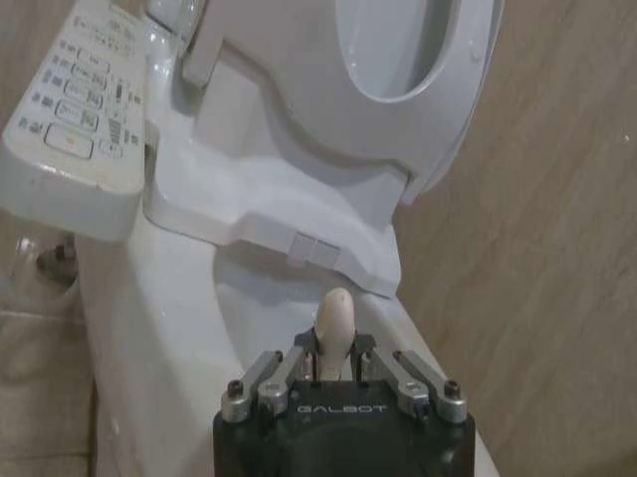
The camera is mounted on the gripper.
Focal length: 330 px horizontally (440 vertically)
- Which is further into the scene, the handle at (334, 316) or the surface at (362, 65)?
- the surface at (362, 65)
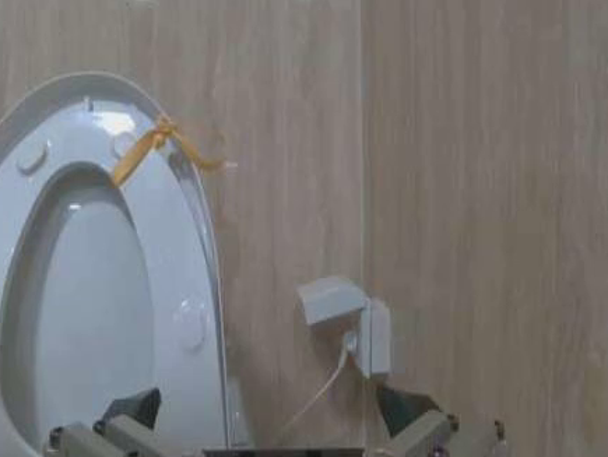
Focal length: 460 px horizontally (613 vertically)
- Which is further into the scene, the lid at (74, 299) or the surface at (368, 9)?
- the surface at (368, 9)
